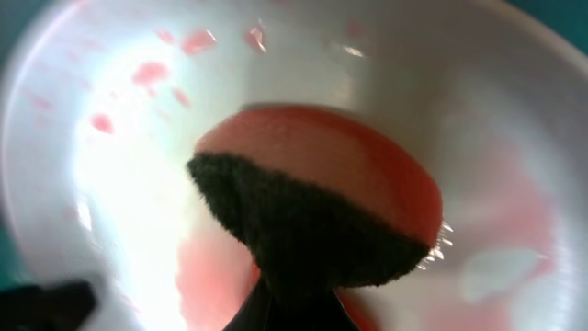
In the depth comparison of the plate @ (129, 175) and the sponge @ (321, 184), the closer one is the sponge.
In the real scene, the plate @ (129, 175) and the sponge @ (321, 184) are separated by 70 mm, point to point.
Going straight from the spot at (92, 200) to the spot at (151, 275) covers 38 mm.
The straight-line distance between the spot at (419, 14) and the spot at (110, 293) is 153 mm.
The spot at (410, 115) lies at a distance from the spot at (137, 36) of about 78 mm.
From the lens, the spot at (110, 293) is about 128 mm away.
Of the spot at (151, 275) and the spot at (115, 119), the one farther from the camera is the spot at (151, 275).
